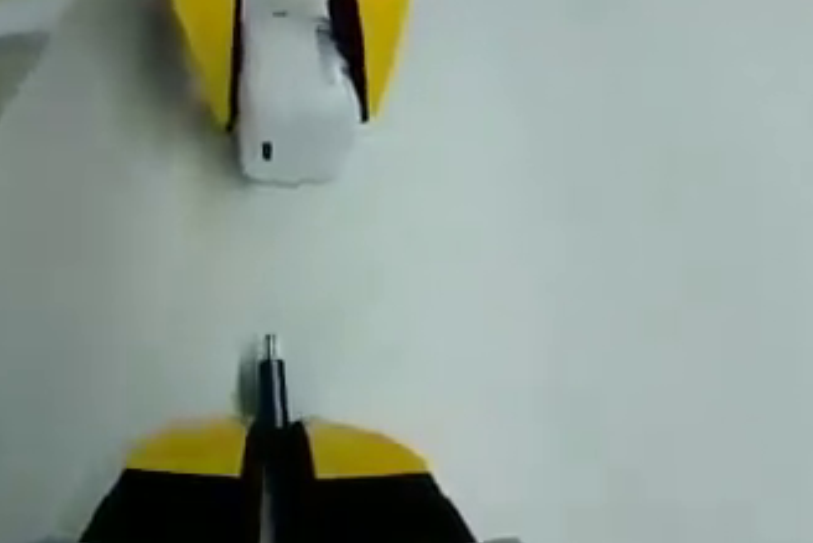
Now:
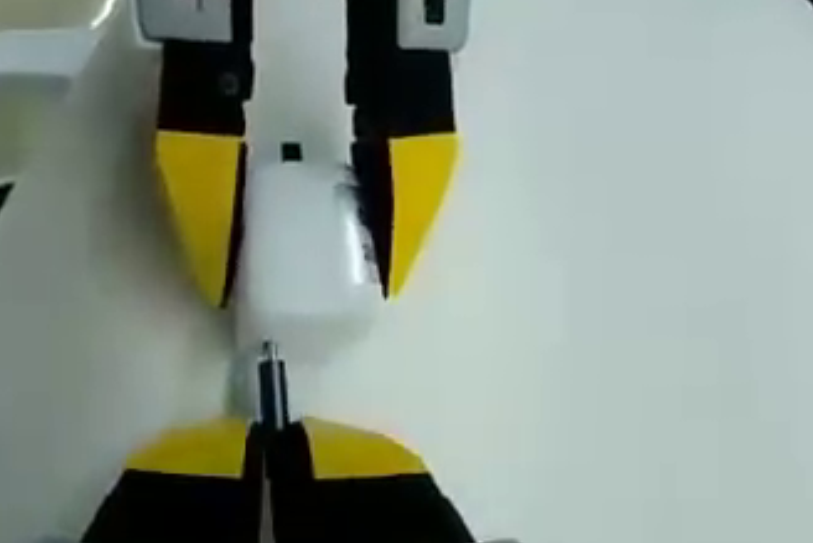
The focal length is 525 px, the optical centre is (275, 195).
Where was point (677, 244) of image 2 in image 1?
[640, 133]
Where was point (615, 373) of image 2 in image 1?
[589, 233]
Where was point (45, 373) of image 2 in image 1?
[57, 243]
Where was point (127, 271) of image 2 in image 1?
[130, 153]
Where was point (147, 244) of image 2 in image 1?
[147, 131]
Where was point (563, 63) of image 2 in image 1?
out of view
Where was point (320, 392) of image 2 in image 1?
[311, 242]
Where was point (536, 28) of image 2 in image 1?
out of view
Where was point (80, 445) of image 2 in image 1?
[90, 302]
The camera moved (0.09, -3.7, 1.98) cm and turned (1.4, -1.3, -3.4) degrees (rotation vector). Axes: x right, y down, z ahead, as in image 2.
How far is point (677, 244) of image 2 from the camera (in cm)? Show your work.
In image 1: (640, 133)
Lens distortion: too large to triangulate
Depth ≈ 18.7 cm
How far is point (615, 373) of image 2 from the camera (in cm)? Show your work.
In image 1: (589, 233)
Lens distortion: too large to triangulate
Depth ≈ 14.9 cm
